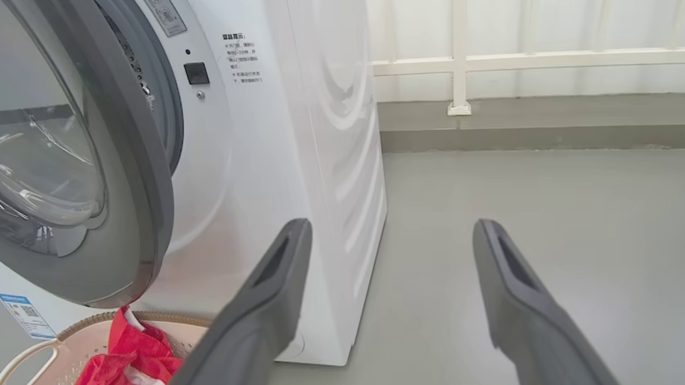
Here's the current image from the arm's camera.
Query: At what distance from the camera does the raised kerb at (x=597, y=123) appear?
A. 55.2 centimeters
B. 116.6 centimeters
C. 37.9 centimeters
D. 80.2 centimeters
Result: B
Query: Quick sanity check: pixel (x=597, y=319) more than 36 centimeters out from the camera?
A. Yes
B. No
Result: A
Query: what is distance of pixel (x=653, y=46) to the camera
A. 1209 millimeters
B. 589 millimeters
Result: A
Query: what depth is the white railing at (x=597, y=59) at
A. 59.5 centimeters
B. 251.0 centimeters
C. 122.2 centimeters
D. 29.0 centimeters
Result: C
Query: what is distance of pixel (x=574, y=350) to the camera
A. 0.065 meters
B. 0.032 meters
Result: A
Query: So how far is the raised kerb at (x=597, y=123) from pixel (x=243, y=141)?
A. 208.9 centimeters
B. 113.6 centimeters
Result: B
